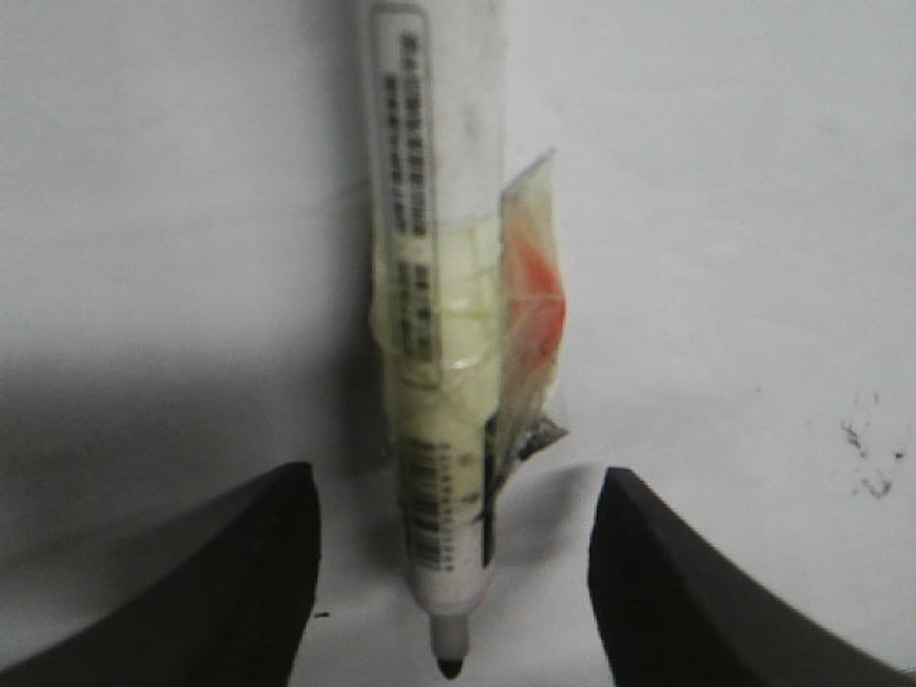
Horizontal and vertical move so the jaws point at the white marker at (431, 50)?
left: 0.3 centimetres, then up: 7.2 centimetres
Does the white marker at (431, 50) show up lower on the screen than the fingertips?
no
